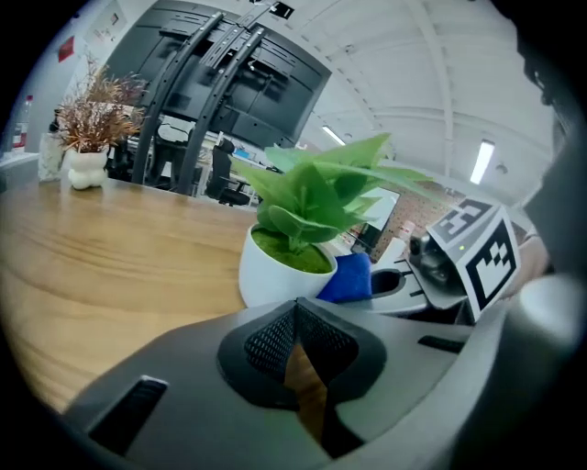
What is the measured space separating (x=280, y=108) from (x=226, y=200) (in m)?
1.398

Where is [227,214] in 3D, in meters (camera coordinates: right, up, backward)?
(-0.181, 0.049, -0.345)

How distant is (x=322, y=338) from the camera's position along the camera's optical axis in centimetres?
7.2

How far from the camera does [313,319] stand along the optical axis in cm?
8.1

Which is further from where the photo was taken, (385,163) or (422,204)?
(385,163)

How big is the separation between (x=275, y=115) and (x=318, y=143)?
3699mm

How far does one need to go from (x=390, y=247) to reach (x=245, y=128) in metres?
3.232

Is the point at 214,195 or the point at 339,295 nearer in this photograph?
the point at 339,295

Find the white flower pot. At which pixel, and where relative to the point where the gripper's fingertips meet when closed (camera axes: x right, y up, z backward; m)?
(271,274), offset (-0.026, 0.021, 0.007)

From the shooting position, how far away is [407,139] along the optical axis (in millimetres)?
2111

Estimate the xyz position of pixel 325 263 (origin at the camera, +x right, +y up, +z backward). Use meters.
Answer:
(0.030, -0.031, -0.133)

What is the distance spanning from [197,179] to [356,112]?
3.152 meters

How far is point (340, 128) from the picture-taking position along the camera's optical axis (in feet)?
9.876

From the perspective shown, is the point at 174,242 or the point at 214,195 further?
the point at 214,195

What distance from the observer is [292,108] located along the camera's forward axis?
0.576 metres

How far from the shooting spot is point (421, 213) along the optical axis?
8.169 ft

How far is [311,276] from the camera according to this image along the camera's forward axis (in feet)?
0.334

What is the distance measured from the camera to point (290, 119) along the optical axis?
0.602m
